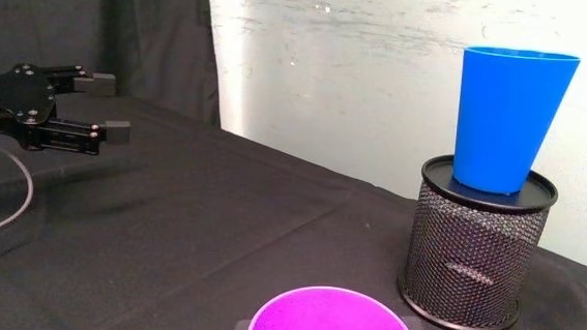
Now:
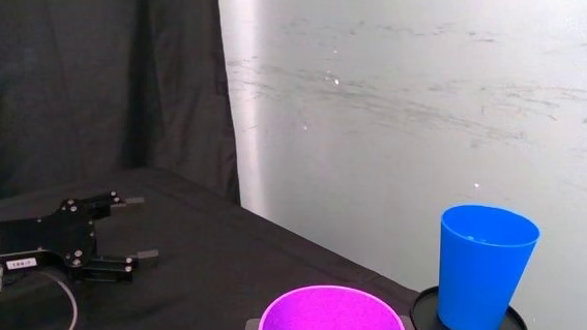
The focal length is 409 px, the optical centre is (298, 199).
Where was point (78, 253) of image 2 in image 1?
[32, 112]
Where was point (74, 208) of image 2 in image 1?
[30, 72]
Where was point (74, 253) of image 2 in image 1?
[27, 112]
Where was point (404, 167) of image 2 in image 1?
[397, 99]
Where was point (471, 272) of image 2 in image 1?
[501, 101]
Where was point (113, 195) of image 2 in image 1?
[78, 68]
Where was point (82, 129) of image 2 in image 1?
[48, 46]
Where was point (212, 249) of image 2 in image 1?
[192, 161]
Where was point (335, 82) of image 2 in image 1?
[326, 10]
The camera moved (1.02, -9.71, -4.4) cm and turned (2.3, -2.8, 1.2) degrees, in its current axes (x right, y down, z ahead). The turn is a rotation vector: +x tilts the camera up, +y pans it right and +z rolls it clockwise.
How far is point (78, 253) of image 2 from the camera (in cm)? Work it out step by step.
Same point in image 1: (32, 112)
Lens distortion: small
Corrected for the turn = (32, 112) rotated by (-2.3, 2.8, -1.2) degrees = (60, 136)
Shift in y = 136 - 253 = -117 px
Pixels from centre = 136 - 199 = -63 px
Depth = (focal length * move down - pixels from centre * move ahead) / shift = (409 * (-9.71) - (-63) * (-4.4)) / (-117) = (-3971.39 - 277.2) / (-117) = -4248.59 / (-117) = 36.3 cm
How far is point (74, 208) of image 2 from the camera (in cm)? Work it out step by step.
Same point in image 1: (30, 72)
Lens distortion: small
Corrected for the turn = (30, 72) rotated by (-2.3, 2.8, -1.2) degrees = (58, 98)
Shift in y = 98 - 208 = -110 px
Pixels from centre = 98 - 199 = -101 px
Depth = (focal length * move down - pixels from centre * move ahead) / shift = (409 * (-9.71) - (-101) * (-4.4)) / (-110) = (-3971.39 - 444.4) / (-110) = -4415.79 / (-110) = 40.1 cm
